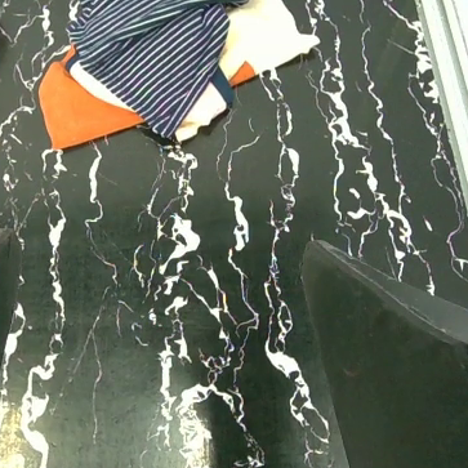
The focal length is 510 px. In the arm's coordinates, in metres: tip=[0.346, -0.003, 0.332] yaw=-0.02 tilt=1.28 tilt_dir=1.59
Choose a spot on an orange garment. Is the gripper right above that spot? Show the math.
Orange garment: at (76, 116)
Spot straight below the gripper: (205, 353)
Gap right in the picture ≈ -0.123 m
Gap up in the picture ≈ 0.234 m
Picture right, in the arm's axes = (cos(yaw), sin(yaw)) = (cos(-0.02), sin(-0.02)) = (1.000, -0.020)
Picture up, in the arm's axes = (-sin(yaw), cos(yaw)) = (0.020, 1.000)
Move = gap right × picture right + gap up × picture up = -0.123 × (1.000, -0.020) + 0.234 × (0.020, 1.000) = (-0.118, 0.236) m
Goal = tip + move = (0.346, -0.003) + (-0.118, 0.236) = (0.228, 0.233) m
Distance to move = √((-0.118)² + 0.236²) = 0.264 m
Lined up (within 0.02 m)? 0.264 ≥ 0.02, so no
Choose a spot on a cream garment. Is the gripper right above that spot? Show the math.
Cream garment: at (263, 39)
Spot straight below the gripper: (205, 353)
Gap right in the picture ≈ 0.075 m
Gap up in the picture ≈ 0.309 m
Picture right, in the arm's axes = (cos(yaw), sin(yaw)) = (cos(-0.02), sin(-0.02)) = (1.000, -0.020)
Picture up, in the arm's axes = (-sin(yaw), cos(yaw)) = (0.020, 1.000)
Move = gap right × picture right + gap up × picture up = 0.075 × (1.000, -0.020) + 0.309 × (0.020, 1.000) = (0.081, 0.307) m
Goal = tip + move = (0.346, -0.003) + (0.081, 0.307) = (0.427, 0.304) m
Distance to move = √(0.081² + 0.307²) = 0.318 m
Lined up (within 0.02 m)? 0.318 ≥ 0.02, so no
